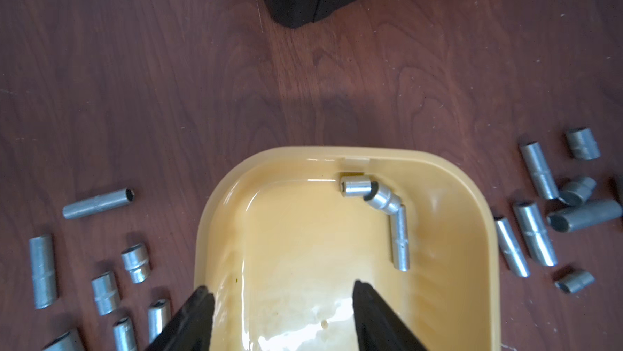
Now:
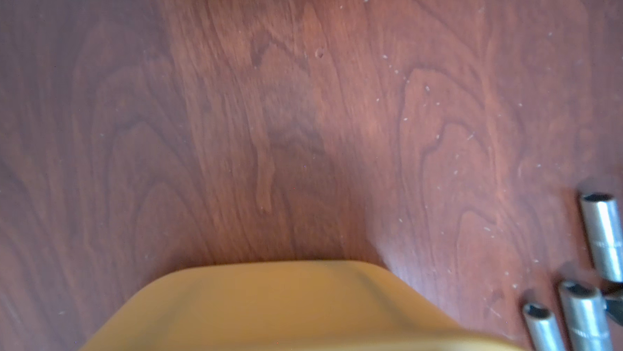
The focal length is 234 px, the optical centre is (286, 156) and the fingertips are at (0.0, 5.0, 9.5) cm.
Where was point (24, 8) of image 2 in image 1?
[204, 39]
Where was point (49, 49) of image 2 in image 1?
[214, 57]
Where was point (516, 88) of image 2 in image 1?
[468, 78]
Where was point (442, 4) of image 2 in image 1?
[418, 33]
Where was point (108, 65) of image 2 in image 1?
[241, 65]
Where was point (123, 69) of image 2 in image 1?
[248, 67]
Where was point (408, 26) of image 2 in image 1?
[399, 44]
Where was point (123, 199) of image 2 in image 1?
[244, 134]
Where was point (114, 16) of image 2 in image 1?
[245, 42]
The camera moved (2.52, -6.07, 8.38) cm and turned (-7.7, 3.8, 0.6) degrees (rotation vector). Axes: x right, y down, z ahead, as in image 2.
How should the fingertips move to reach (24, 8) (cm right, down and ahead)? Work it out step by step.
Match in image 1: (204, 39)
Lens distortion: small
With the camera's turn undone = (204, 39) rotated by (7.7, -3.8, -0.6) degrees = (177, -6)
Disparity in x = 177 − 24 = 153 px
Pixels from centre = 177 − 286 = -109 px
Depth = (focal length × move right − pixels from centre × move ahead) ÷ disparity = (234 × 2.52 − (-109) × 8.38) ÷ 153 = (589.68 − (-913.42)) ÷ 153 = 1503.1 ÷ 153 = 9.8 cm
Right of the camera ≈ -11.0 cm
Down from the camera ≈ -5.8 cm
Offset = (right, down, depth) − fingertips = (-11.0, -5.8, 9.8) − (0.0, 5.0, 9.5) = (-11.0, -10.8, 0.3) cm
If I closed now, would that point be between the fingertips? no
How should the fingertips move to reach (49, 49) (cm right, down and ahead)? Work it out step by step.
Match in image 1: (214, 57)
Lens distortion: small
With the camera's turn undone = (214, 57) rotated by (7.7, -3.8, -0.6) degrees = (189, 15)
Disparity in x = 189 − 49 = 140 px
Pixels from centre = 189 − 286 = -97 px
Depth = (focal length × move right − pixels from centre × move ahead) ÷ disparity = (234 × 2.52 − (-97) × 8.38) ÷ 140 = (589.68 − (-812.86)) ÷ 140 = 1402.54 ÷ 140 = 10.0 cm
Right of the camera ≈ -10.2 cm
Down from the camera ≈ -4.3 cm
Offset = (right, down, depth) − fingertips = (-10.2, -4.3, 10.0) − (0.0, 5.0, 9.5) = (-10.2, -9.3, 0.5) cm
If I closed now, would that point be between the fingertips? no
